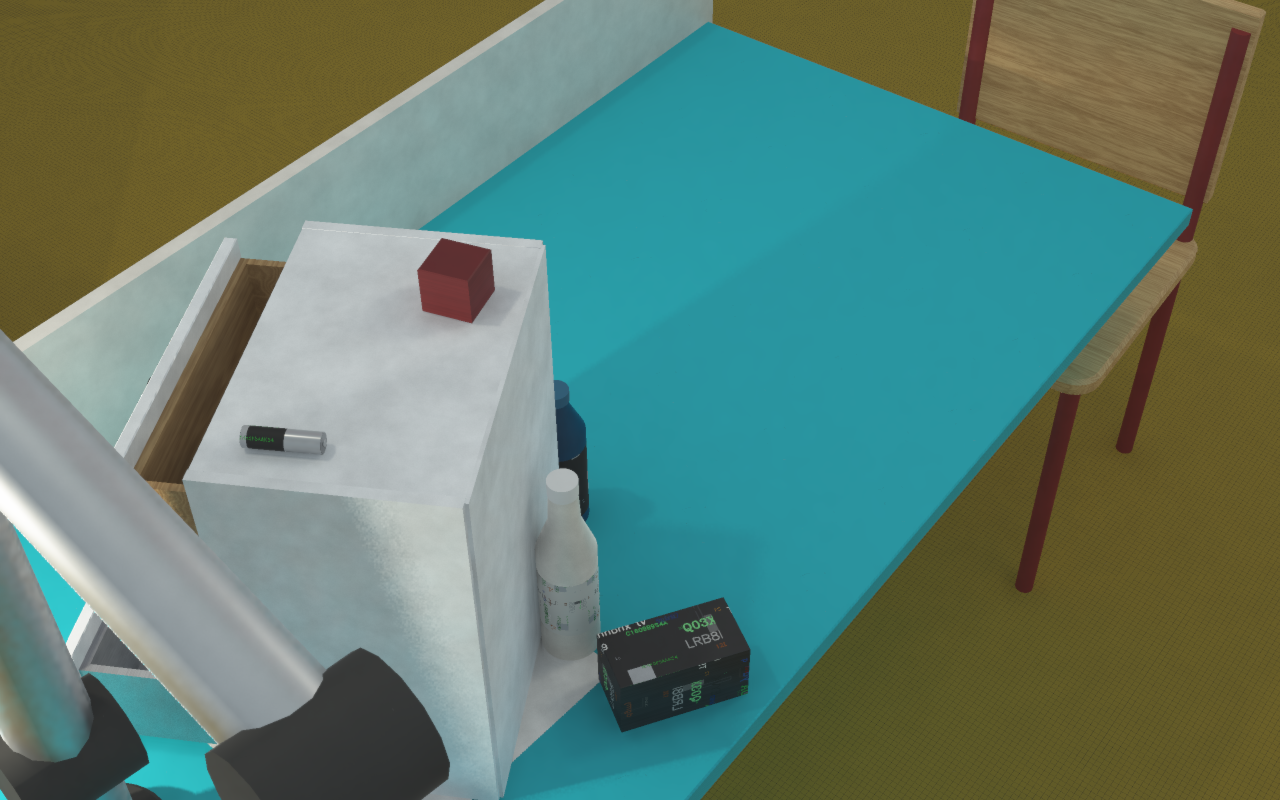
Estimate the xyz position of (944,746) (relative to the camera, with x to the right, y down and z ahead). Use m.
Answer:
(0.444, 0.505, 2.375)

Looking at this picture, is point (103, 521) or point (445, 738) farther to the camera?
point (445, 738)

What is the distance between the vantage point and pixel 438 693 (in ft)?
4.620

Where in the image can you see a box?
[673,664]

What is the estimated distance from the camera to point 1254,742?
2376 mm

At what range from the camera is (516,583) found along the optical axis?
58.34 inches

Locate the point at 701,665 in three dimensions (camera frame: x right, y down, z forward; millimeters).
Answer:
(58, 251, 1541)

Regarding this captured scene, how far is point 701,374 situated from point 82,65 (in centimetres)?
234.8

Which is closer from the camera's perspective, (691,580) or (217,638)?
(217,638)

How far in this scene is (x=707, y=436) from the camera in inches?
73.26

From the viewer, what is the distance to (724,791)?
2.323m

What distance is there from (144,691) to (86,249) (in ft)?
6.312

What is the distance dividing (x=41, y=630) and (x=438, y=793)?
42.9cm

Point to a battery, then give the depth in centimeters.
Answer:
(283, 439), 126.9 centimeters

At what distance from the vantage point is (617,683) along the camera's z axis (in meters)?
1.527

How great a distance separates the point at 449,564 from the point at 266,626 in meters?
0.360

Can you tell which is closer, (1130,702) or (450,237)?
(450,237)

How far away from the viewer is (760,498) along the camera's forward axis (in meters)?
1.791

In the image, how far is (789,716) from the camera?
2.414m
